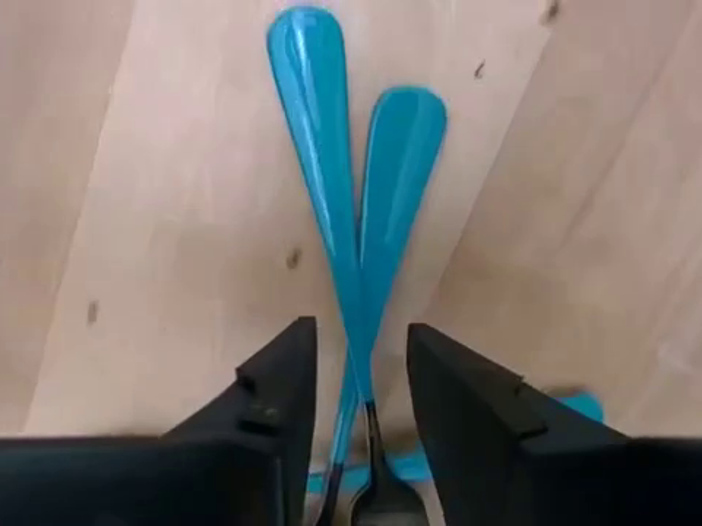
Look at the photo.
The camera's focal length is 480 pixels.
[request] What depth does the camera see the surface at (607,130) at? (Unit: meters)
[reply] Maybe 0.115m.
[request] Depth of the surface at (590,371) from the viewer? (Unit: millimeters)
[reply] 128mm or so.
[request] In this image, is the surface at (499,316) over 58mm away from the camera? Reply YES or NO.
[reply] YES
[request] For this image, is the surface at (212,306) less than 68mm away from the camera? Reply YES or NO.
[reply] NO
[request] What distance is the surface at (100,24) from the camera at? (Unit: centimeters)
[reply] About 10.6cm.
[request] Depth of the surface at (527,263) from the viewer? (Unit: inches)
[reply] It's roughly 4.8in from the lens.
